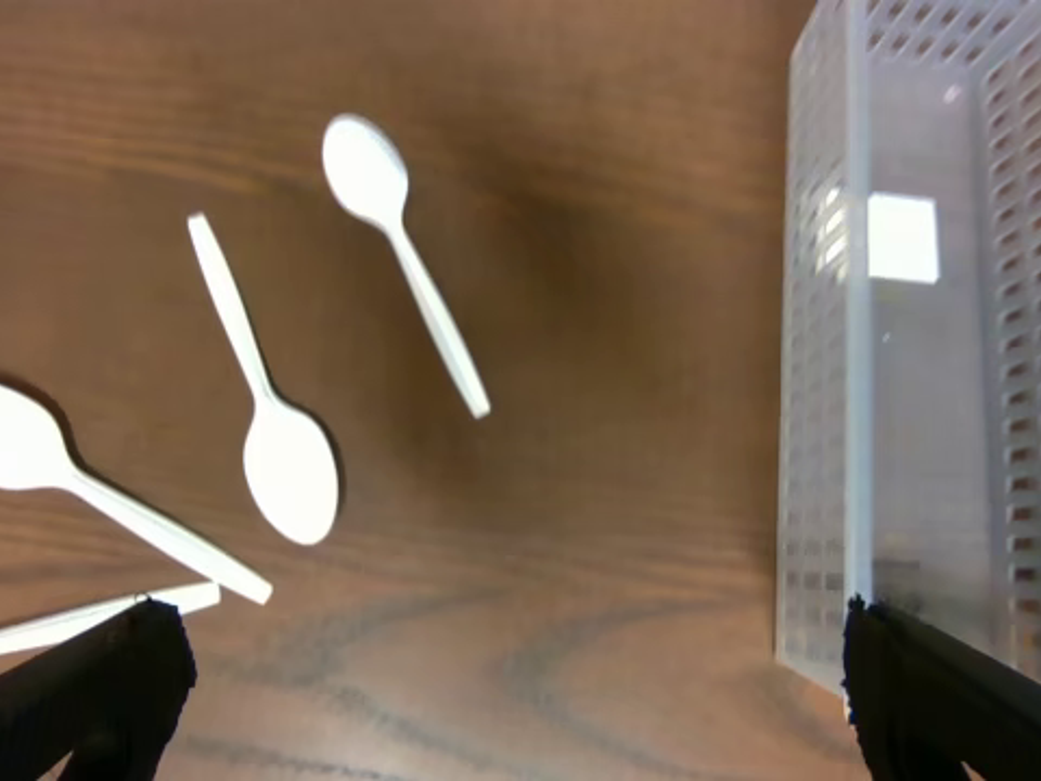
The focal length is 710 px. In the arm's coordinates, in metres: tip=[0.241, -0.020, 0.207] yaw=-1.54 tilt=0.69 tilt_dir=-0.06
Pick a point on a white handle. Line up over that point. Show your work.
White handle: at (144, 521)
Going straight down, the gripper lands at: (472, 585)
Error right in the image ≈ -0.144 m
Error up in the image ≈ 0.026 m
Image right, in the arm's axes = (cos(yaw), sin(yaw)) = (cos(-1.54), sin(-1.54)) = (0.031, -1.000)
Image up, in the arm's axes = (-sin(yaw), cos(yaw)) = (1.000, 0.031)
Move = error right * image right + error up * image up = -0.144 * (0.031, -1.000) + 0.026 * (1.000, 0.031) = (0.022, 0.145) m
New position = tip + move = (0.241, -0.020) + (0.022, 0.145) = (0.263, 0.125) m
Length of the move = sqrt(0.022^2 + 0.145^2) = 0.147 m
Lined up to begin with (within 0.02 m)? 0.147 >= 0.02, so no
